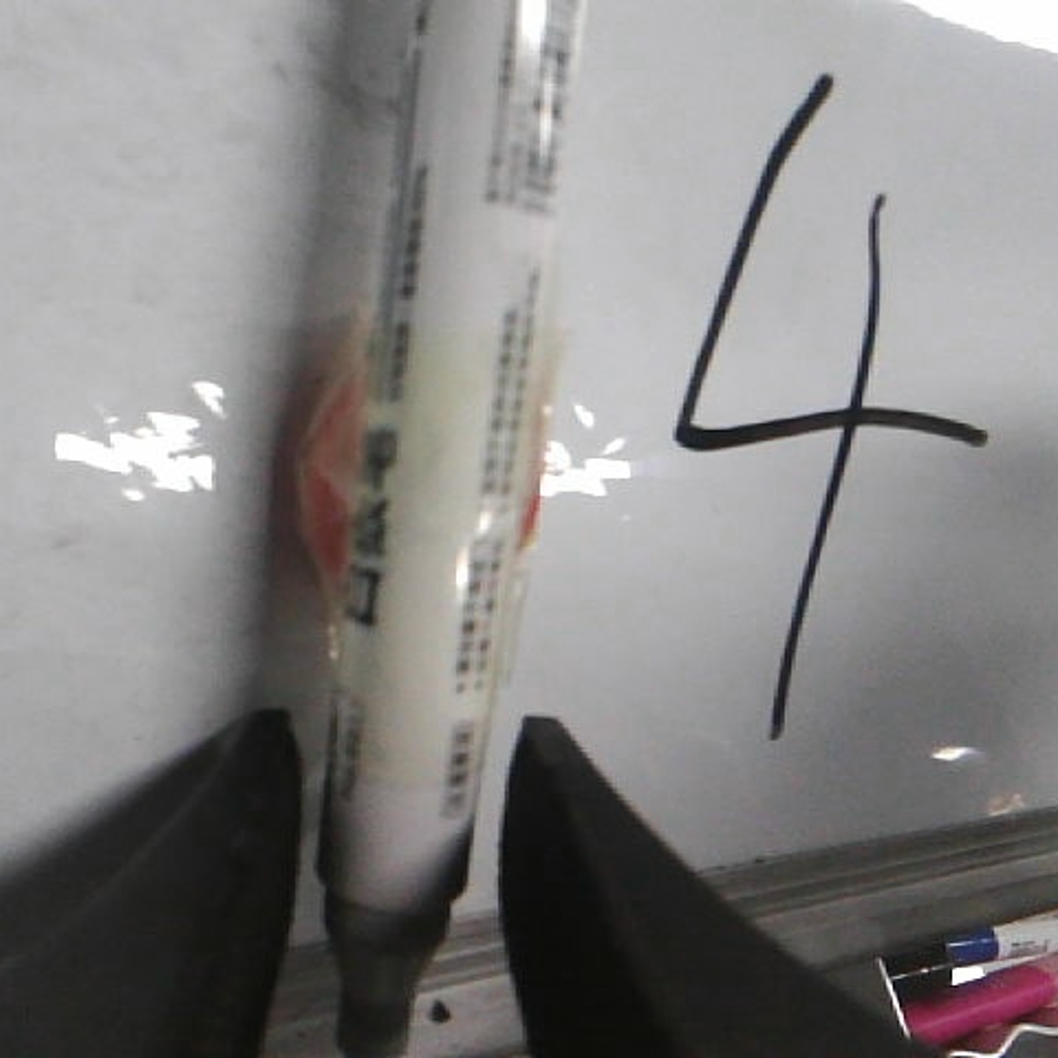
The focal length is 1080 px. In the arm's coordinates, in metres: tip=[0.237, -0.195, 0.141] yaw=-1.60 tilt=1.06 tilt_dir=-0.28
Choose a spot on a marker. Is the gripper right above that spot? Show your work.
Marker: at (463, 342)
Going straight down, the gripper lands at: (400, 794)
Gap right in the image ≈ -0.014 m, ignoring height (the point only appears right of the landing spot because of the viewpoint)
Gap up in the image ≈ 0.027 m
Image right, in the arm's axes = (cos(yaw), sin(yaw)) = (cos(-1.60), sin(-1.60)) = (-0.029, -1.000)
Image up, in the arm's axes = (-sin(yaw), cos(yaw)) = (1.000, -0.029)
Move = gap right × image right + gap up × image up = -0.014 × (-0.029, -1.000) + 0.027 × (1.000, -0.029) = (0.027, 0.013) m
Target = tip + move = (0.237, -0.195) + (0.027, 0.013) = (0.264, -0.182) m
Length of the move = √(0.027² + 0.013²) = 0.030 m
Lined up (within 0.02 m)? 0.030 ≥ 0.02, so no
